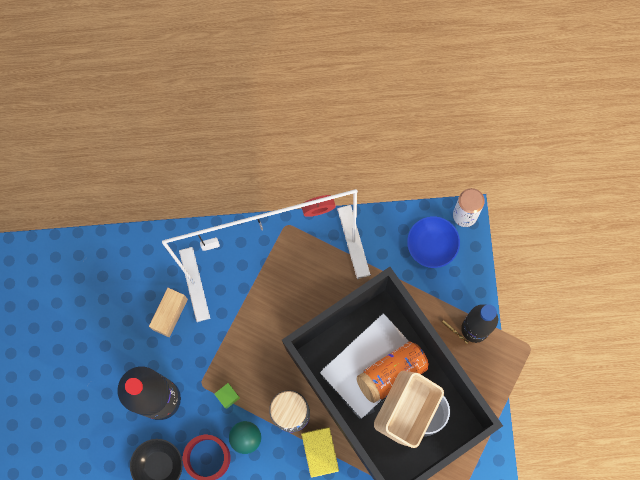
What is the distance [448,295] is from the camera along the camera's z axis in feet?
7.985

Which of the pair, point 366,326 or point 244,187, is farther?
point 244,187

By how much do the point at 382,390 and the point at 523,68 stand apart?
4.528 feet

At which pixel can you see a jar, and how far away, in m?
[289, 411], 2.263 m

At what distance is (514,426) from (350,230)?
0.928 metres

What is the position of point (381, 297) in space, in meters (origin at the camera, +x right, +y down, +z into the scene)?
(0.131, 0.122, 2.432)

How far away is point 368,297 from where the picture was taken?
2.379 metres

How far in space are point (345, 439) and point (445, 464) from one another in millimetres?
261

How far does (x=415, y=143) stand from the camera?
10.654 ft

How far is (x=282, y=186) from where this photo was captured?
3229 millimetres

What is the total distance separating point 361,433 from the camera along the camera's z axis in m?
2.373

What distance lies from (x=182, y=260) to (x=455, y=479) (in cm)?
73.3

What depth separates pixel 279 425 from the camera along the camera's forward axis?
225.9 centimetres

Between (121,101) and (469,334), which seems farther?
(121,101)

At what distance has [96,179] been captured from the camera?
324.5 centimetres

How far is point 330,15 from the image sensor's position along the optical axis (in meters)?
3.335

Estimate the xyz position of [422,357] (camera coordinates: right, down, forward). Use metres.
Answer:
(0.204, 0.234, 2.282)

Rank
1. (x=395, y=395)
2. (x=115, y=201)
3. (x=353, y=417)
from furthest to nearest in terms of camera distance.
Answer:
(x=115, y=201), (x=353, y=417), (x=395, y=395)
